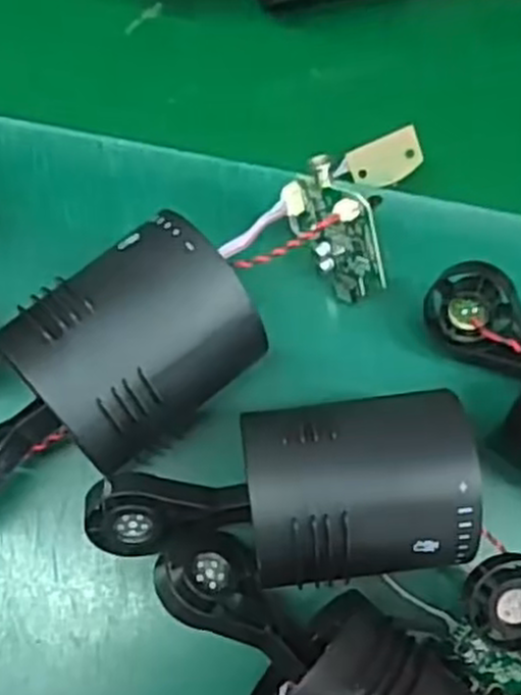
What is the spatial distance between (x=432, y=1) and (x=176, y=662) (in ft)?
0.919

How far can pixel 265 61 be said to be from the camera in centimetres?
32.5

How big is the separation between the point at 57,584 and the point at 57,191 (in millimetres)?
137

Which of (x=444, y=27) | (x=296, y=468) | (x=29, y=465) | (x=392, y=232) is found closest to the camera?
(x=296, y=468)

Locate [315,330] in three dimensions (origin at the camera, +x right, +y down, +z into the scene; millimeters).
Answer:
(20, -5, 292)

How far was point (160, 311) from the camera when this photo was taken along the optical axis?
0.232m

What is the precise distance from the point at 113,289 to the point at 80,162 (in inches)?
3.37

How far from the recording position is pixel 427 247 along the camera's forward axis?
0.307m

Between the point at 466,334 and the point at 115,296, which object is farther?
the point at 466,334

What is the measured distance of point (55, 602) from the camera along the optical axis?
10.04 inches

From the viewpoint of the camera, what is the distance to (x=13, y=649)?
250 mm

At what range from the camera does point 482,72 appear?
0.360 metres

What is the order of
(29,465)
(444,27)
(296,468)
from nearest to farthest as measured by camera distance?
1. (296,468)
2. (29,465)
3. (444,27)

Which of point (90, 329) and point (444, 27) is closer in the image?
point (90, 329)

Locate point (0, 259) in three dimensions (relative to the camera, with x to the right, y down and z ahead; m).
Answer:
(-0.089, -0.028, 0.283)

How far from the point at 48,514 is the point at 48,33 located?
0.178 meters

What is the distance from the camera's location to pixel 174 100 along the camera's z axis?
0.315 m

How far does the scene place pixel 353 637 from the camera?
218 mm

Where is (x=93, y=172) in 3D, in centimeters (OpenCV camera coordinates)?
(-5.9, -5.9, 29.8)

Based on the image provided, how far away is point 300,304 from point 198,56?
0.104 metres

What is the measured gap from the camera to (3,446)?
0.767ft

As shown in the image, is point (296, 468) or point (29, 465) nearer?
point (296, 468)

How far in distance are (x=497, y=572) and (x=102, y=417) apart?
0.132 meters
